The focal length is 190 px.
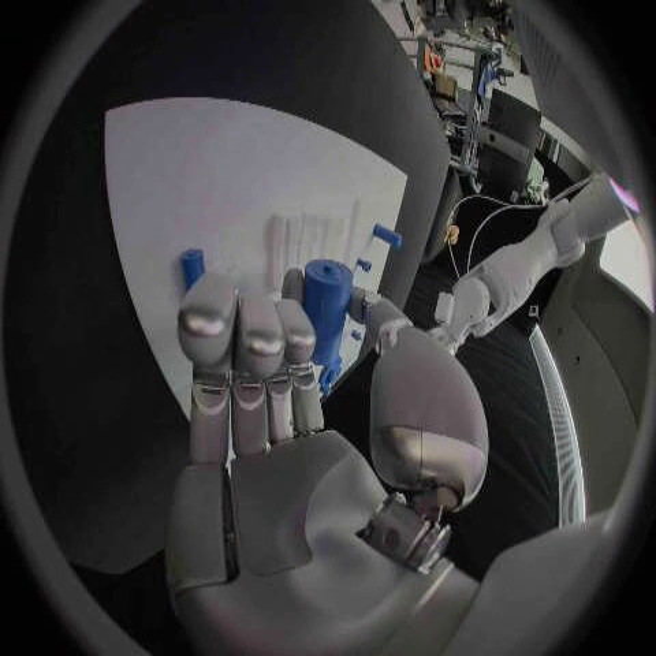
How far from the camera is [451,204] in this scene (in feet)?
3.667

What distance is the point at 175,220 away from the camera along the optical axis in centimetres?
8.2

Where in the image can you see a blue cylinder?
[327,305]

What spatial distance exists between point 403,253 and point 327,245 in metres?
0.327

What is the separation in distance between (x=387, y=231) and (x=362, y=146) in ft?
0.323

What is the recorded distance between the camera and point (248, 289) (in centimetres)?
14.6

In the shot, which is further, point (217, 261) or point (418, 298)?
point (418, 298)

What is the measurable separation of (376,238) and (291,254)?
166 mm

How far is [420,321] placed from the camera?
61.19 inches

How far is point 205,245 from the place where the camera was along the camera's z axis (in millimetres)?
104

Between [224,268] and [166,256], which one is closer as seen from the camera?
[166,256]

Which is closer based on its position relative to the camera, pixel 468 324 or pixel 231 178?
pixel 231 178

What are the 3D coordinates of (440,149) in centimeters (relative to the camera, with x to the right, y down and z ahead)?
(31.4, -37.7, 34.3)

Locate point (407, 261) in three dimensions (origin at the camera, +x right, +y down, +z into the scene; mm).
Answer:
(252, -154, 497)

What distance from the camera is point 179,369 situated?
0.123 meters

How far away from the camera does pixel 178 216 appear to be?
0.082 metres

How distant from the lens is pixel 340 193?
0.172 m

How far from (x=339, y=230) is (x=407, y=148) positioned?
198 mm
